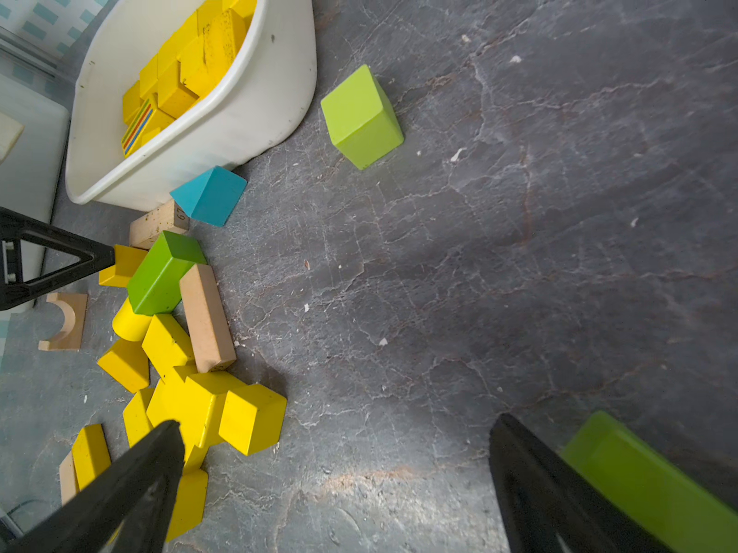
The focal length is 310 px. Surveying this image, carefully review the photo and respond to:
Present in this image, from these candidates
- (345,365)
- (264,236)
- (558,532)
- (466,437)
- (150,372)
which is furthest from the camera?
(150,372)

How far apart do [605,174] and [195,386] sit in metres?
0.230

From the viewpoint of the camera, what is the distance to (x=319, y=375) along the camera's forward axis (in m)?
0.178

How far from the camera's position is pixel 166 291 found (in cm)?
22.7

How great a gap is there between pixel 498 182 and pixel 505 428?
10.0 centimetres

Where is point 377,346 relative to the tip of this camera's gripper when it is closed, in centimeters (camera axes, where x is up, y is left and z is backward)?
(1.4, -1.5, -6.9)

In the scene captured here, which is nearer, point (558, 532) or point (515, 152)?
point (558, 532)

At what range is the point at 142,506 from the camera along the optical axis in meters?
0.077

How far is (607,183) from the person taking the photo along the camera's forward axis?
13.4 cm

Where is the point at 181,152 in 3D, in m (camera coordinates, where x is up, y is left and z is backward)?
(0.076, 0.124, -0.188)

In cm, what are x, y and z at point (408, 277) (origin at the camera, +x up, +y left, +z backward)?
(0.0, -1.9, -16.3)

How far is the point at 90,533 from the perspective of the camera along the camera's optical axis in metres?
0.057

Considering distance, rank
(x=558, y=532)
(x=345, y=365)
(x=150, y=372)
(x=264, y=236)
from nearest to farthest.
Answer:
(x=558, y=532), (x=345, y=365), (x=264, y=236), (x=150, y=372)

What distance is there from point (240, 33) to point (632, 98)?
0.776 ft

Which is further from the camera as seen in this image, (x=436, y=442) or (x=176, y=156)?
(x=176, y=156)

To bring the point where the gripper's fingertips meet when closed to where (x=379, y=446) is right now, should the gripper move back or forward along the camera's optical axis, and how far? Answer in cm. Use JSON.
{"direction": "forward", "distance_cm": 6.2}

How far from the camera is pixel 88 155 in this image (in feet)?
0.852

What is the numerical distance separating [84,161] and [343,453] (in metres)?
0.326

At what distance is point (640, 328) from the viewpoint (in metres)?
0.124

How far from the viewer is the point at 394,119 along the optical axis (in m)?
0.167

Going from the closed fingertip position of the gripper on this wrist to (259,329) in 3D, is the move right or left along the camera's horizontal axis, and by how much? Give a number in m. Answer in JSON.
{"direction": "left", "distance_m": 0.063}

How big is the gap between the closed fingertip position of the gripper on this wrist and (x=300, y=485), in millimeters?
104

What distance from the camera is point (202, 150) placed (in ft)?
0.627

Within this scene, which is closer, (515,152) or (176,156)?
(515,152)

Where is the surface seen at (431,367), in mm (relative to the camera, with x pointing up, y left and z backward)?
(-40, -28, -152)

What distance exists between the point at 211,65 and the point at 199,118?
0.296 ft

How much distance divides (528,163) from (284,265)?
0.144 m
